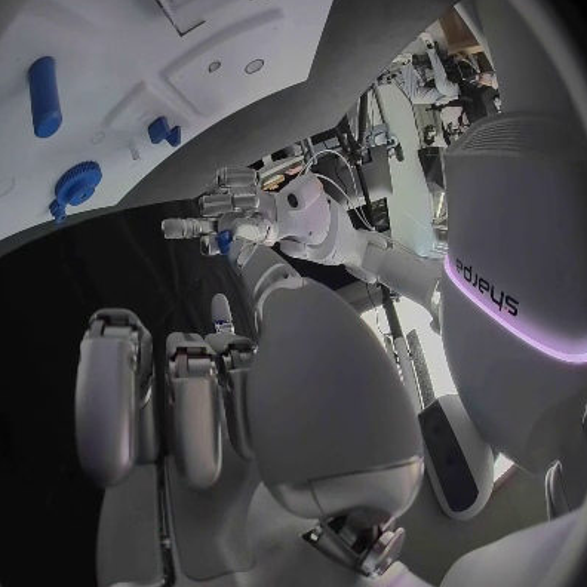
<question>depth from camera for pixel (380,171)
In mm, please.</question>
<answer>The depth is 1707 millimetres.</answer>
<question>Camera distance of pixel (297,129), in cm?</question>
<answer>Depth: 53 centimetres.</answer>
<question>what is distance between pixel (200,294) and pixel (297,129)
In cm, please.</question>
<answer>My estimate is 117 centimetres.</answer>
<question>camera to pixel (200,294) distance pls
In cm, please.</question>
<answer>Pixel (200,294) sits about 137 centimetres away.</answer>
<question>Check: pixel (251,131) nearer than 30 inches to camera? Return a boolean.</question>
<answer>True</answer>
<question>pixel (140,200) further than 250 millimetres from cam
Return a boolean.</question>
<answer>True</answer>
